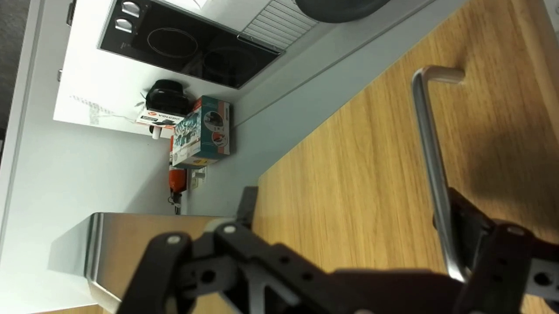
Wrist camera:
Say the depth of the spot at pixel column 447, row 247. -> 14.0 cm
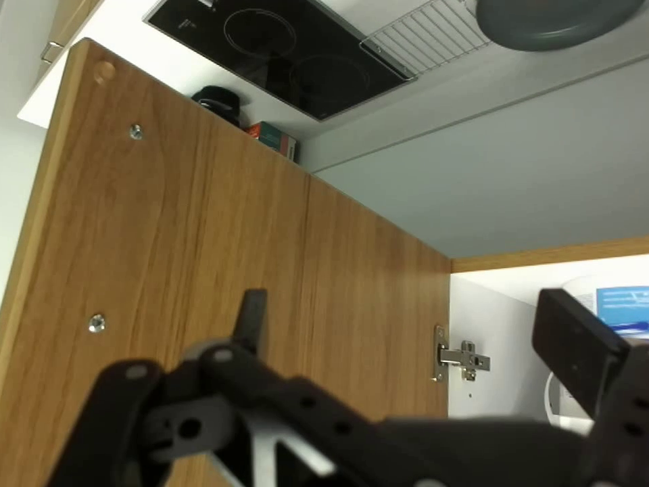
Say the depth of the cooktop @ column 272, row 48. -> 103.3 cm
